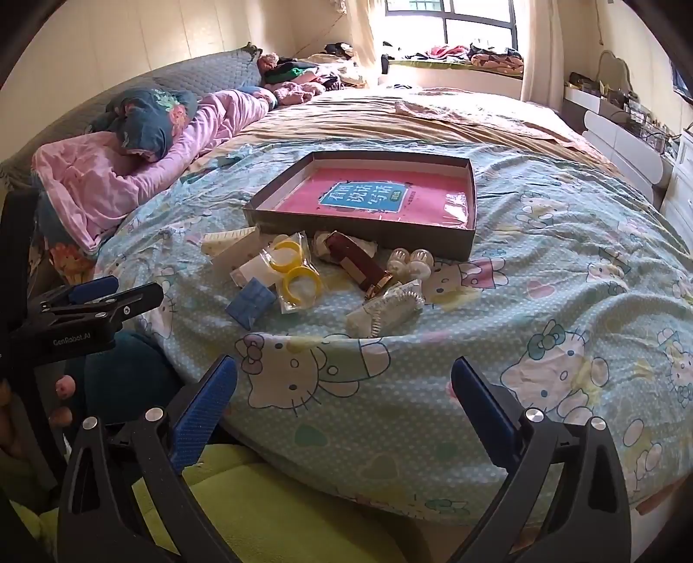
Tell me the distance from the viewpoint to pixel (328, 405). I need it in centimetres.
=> 19.6 centimetres
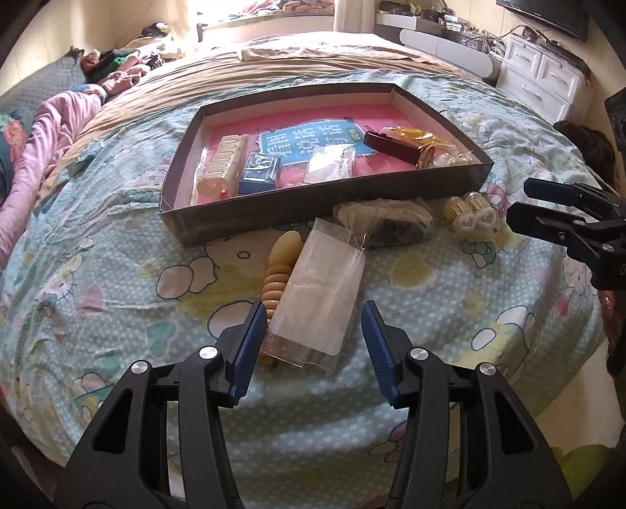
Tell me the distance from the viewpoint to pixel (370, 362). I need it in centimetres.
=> 12.1 centimetres
